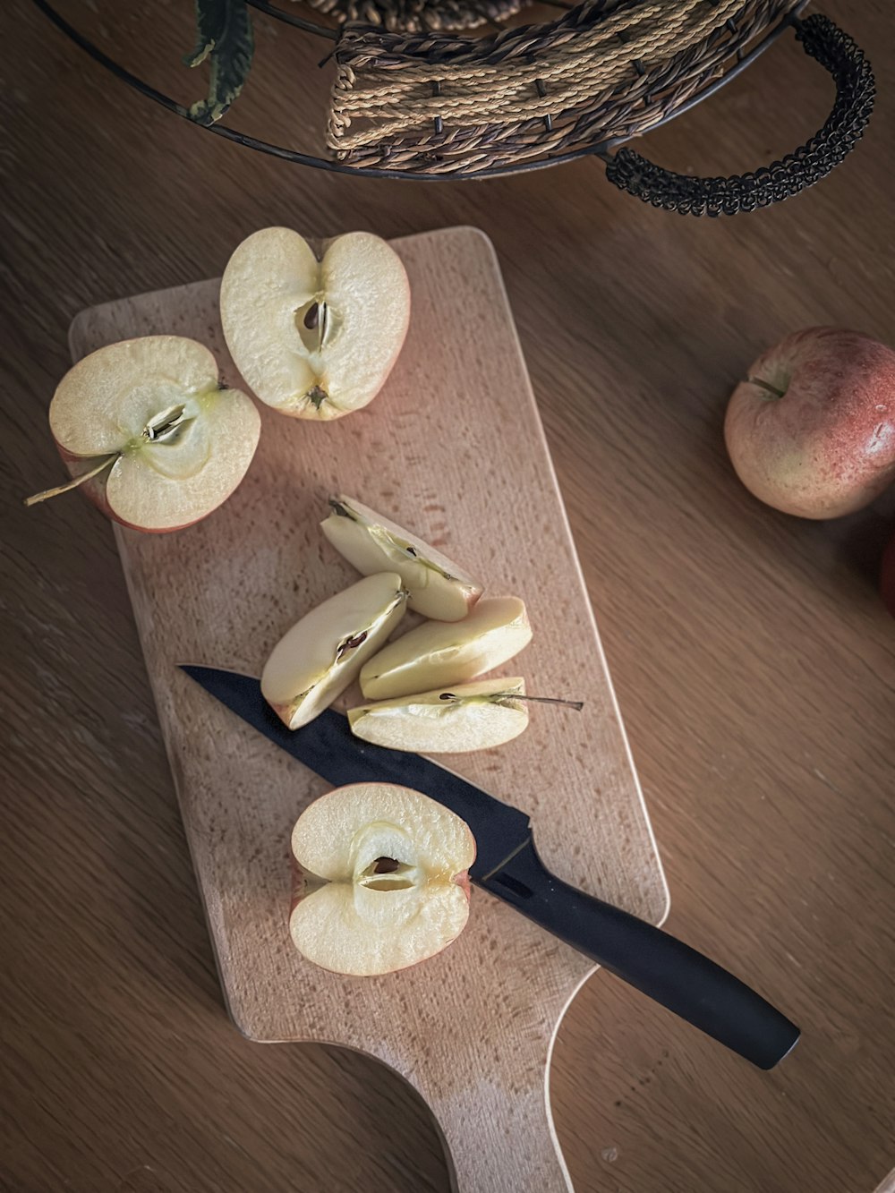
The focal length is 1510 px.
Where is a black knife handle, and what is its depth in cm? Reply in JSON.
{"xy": [648, 960], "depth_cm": 52.5}
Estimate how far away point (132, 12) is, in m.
0.566
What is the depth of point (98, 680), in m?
0.560
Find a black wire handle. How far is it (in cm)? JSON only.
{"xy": [780, 171], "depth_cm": 49.7}
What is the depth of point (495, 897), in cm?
54.3
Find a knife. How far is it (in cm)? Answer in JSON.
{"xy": [530, 876], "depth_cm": 53.2}
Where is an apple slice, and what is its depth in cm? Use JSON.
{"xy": [153, 430], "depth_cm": 51.5}
